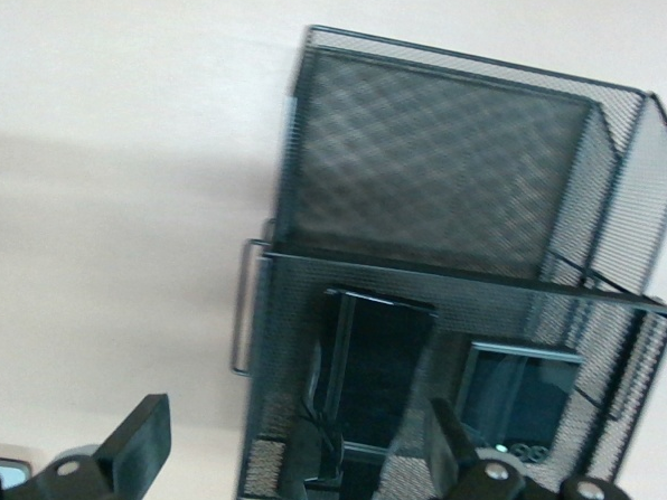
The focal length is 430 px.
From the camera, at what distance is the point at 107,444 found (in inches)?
4.56

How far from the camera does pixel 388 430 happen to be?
0.934ft

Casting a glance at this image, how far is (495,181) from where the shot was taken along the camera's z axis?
0.385m

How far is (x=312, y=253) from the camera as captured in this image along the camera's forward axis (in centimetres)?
24.4

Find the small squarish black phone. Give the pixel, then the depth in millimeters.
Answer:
(517, 398), 280 millimeters

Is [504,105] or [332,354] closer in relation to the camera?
[332,354]

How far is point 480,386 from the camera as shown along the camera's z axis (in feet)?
0.909

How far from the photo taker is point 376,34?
0.351 m

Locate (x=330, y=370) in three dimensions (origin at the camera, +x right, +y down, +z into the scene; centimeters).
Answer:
(-0.2, 7.6, 27.3)

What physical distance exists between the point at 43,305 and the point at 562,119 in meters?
0.496

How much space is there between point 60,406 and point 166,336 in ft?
0.440

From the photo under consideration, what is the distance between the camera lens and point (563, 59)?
364 mm

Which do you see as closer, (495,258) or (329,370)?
(329,370)

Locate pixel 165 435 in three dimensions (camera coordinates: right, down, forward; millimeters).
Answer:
(-57, 63, 146)

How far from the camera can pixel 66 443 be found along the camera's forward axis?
1.425ft

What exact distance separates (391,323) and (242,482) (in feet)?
0.511

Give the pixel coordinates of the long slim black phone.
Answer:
[377, 360]

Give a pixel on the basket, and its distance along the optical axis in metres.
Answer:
(439, 147), 0.375 metres

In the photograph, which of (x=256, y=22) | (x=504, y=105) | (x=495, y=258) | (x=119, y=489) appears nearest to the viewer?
(x=119, y=489)

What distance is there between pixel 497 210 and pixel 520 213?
22mm
